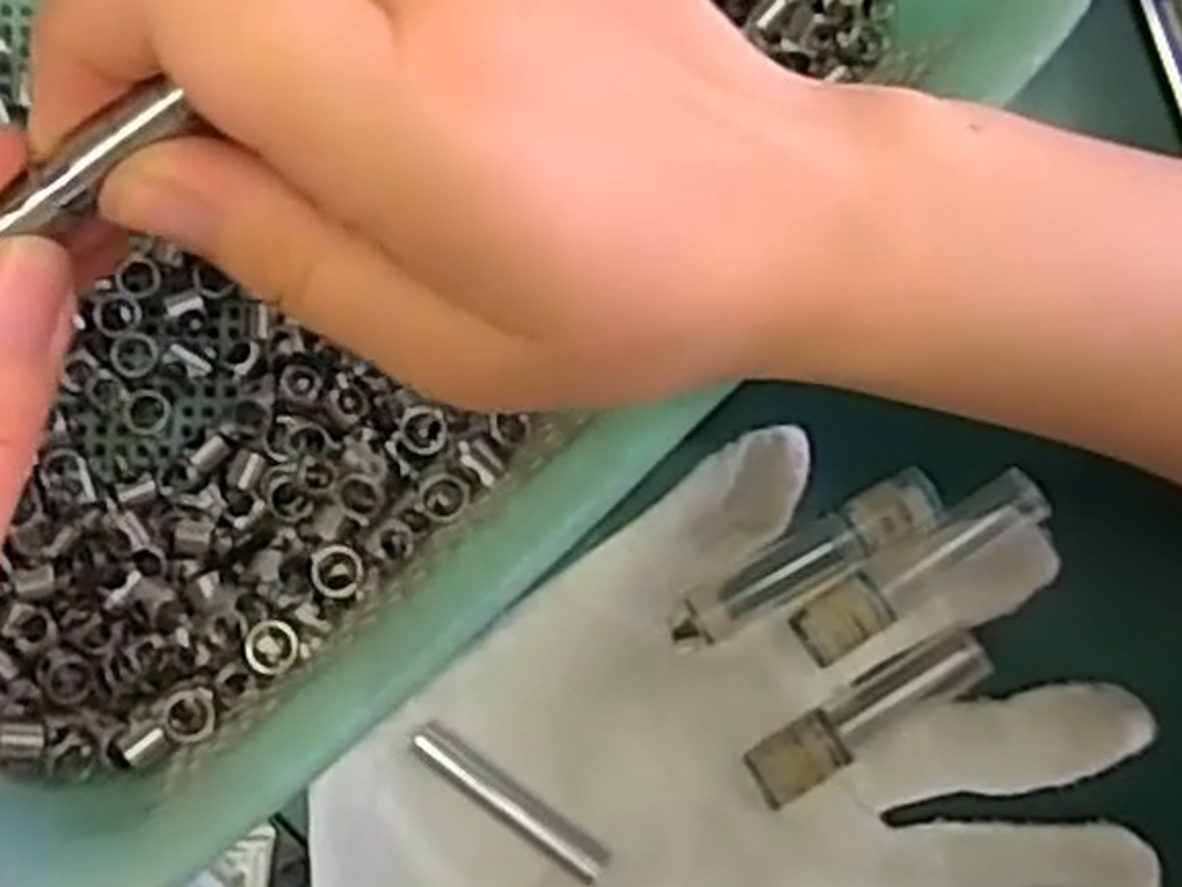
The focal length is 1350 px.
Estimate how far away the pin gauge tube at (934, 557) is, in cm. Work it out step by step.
Opposite edges: (803, 646), (1037, 486)
Real size ≈ 6.2 cm
Size in pixels = √((1037 - 803)² + (646 - 486)²) = 283 px
Distance = focal length · real size / size in pixels = 1350 · 6.2 / 283 = 29.6 cm
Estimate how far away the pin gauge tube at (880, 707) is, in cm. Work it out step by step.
Opposite edges: (753, 785), (983, 644)
Real size ≈ 5.8 cm
Size in pixels = √((983 - 753)² + (785 - 644)²) = 270 px
Distance = focal length · real size / size in pixels = 1350 · 5.8 / 270 = 29.0 cm
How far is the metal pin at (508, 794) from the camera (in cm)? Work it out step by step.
Opposite edges: (414, 732), (603, 875)
Real size ≈ 5.3 cm
Size in pixels = √((603 - 414)² + (875 - 732)²) = 237 px
Distance = focal length · real size / size in pixels = 1350 · 5.3 / 237 = 30.2 cm
